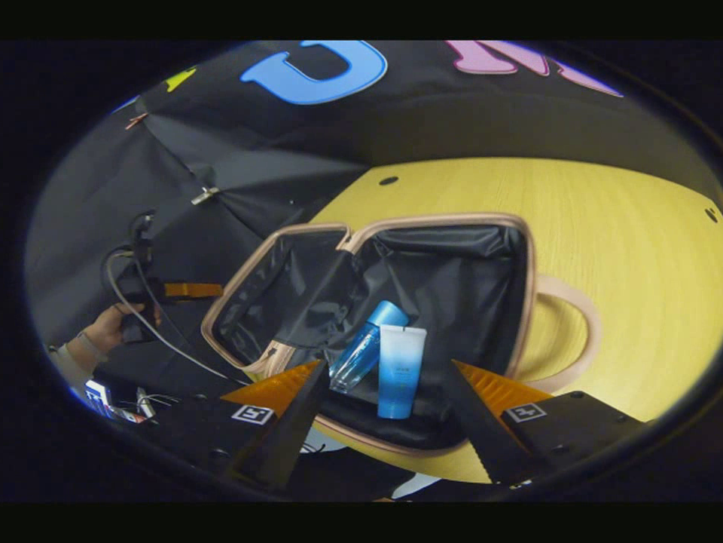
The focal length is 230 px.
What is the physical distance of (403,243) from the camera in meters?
0.299

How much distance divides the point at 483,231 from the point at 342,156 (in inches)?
22.19

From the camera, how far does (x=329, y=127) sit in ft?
1.678

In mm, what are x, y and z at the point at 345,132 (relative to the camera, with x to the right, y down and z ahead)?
(-57, -469, 541)

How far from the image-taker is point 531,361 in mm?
169

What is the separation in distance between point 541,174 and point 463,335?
1.396ft

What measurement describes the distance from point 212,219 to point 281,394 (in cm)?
71.2

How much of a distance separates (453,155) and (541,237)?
381 millimetres

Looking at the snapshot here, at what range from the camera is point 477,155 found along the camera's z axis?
44.5cm

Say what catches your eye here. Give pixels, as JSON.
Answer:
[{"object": "suitcase", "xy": [525, 265]}, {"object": "blue bottle", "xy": [366, 351]}, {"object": "yellow table", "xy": [632, 249]}, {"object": "white-and-blue tube", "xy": [400, 371]}]

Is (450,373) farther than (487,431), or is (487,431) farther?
(450,373)

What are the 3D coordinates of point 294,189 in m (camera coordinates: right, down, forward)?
(-0.217, -0.298, 0.657)

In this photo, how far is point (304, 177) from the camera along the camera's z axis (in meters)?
0.636

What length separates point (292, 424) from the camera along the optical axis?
69mm

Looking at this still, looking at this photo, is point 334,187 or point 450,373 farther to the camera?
point 334,187

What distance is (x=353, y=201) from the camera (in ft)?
1.918

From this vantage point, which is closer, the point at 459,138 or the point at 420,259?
the point at 420,259

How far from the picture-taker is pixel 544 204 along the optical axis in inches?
10.50
